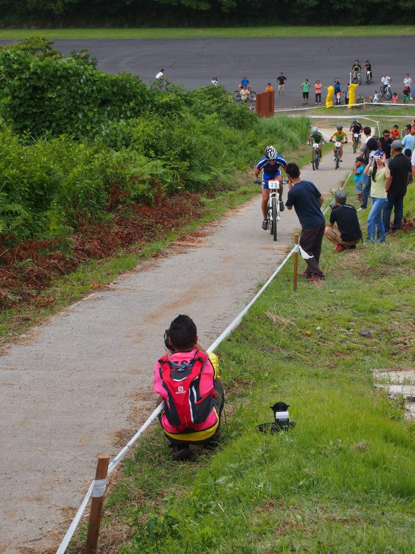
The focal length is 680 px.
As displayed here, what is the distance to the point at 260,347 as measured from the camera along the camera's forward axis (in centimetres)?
801

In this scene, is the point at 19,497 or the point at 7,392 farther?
the point at 7,392

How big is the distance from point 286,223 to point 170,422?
1162 cm

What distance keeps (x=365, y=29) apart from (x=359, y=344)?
6926 cm

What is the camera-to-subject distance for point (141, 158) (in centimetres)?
1684

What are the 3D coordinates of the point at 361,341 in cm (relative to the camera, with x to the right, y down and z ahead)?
(189, 79, 832)

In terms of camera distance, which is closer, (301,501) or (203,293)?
(301,501)

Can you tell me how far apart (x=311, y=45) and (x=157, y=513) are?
6504 cm

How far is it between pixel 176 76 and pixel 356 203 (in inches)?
1468

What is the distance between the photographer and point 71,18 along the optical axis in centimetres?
7869

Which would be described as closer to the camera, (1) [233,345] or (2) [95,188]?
(1) [233,345]

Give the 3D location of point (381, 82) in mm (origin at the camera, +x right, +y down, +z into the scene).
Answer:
(12695, -14164, 49500)

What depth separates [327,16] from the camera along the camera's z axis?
76062 millimetres

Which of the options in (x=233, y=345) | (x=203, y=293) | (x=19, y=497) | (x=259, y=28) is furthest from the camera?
(x=259, y=28)

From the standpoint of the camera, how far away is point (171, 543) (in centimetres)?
420

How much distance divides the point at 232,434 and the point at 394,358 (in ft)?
9.50

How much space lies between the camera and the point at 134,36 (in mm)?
71000

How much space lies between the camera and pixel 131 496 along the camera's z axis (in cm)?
507

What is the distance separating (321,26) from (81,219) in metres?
69.4

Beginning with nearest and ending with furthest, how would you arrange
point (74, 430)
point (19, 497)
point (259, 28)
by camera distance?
1. point (19, 497)
2. point (74, 430)
3. point (259, 28)

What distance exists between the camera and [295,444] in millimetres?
5047

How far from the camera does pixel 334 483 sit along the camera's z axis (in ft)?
14.6

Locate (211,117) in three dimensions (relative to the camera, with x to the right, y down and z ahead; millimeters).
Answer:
(162, -5956, 25406)
